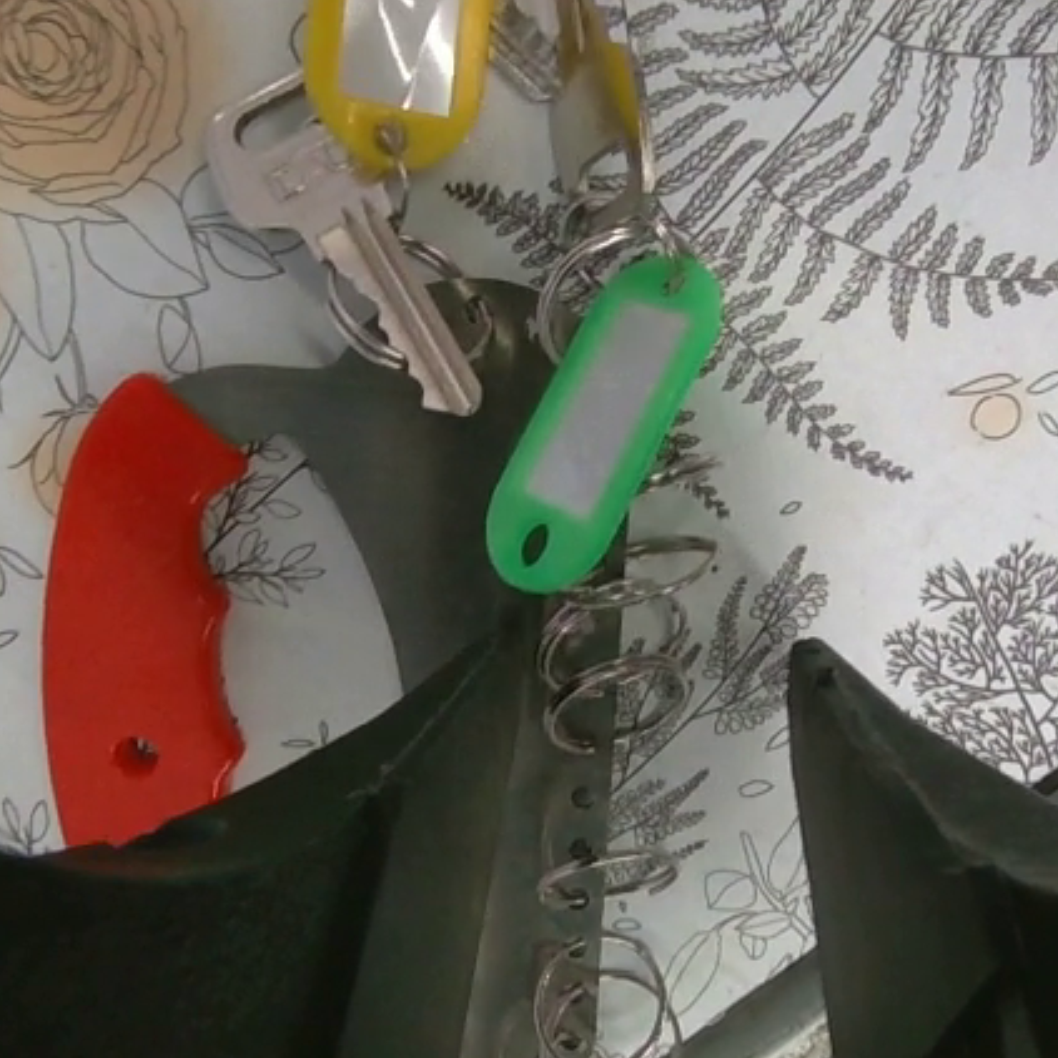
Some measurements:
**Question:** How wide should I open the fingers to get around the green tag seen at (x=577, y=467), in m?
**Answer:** 0.018 metres.

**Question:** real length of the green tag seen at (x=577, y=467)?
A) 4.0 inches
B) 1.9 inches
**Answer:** B)

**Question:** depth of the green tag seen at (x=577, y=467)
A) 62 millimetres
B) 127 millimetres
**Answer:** B)

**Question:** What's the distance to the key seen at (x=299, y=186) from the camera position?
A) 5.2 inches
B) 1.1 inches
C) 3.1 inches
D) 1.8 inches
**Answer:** A)

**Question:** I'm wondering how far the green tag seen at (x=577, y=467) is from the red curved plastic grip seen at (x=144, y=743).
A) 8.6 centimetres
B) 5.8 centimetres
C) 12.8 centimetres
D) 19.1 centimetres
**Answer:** A)

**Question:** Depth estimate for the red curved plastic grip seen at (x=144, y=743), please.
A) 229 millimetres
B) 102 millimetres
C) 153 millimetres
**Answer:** C)

